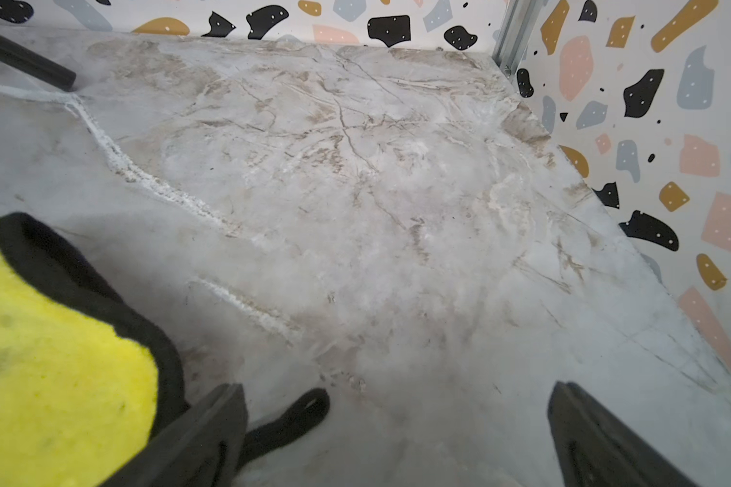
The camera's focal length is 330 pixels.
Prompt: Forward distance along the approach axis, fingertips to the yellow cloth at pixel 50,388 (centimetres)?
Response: 1.8

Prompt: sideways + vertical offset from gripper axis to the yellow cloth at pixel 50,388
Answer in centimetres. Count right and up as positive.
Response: -13.1, -2.1

